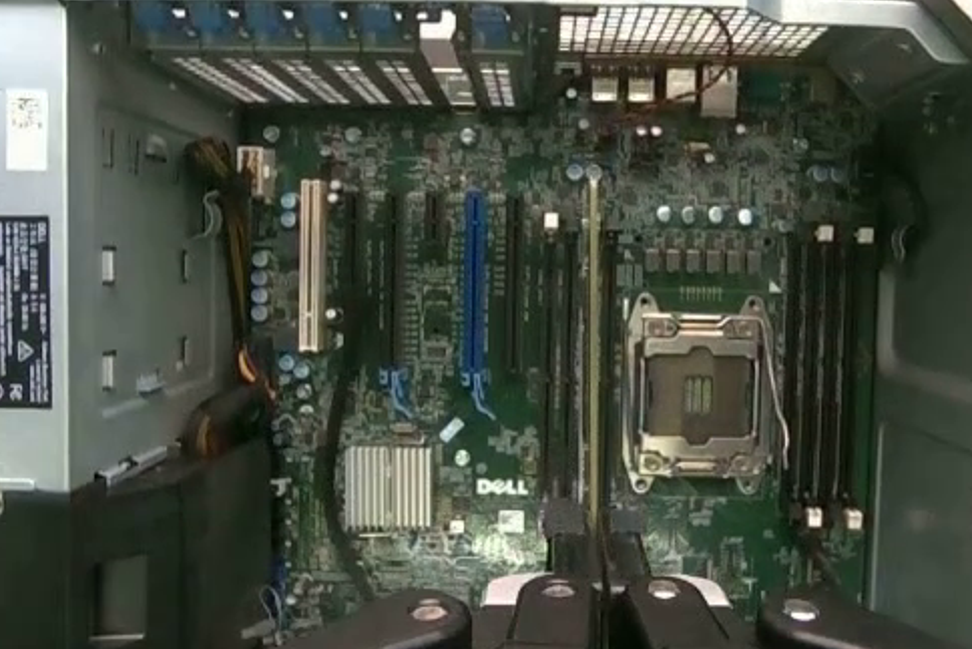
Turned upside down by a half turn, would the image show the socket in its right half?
no

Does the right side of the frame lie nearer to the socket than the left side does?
yes

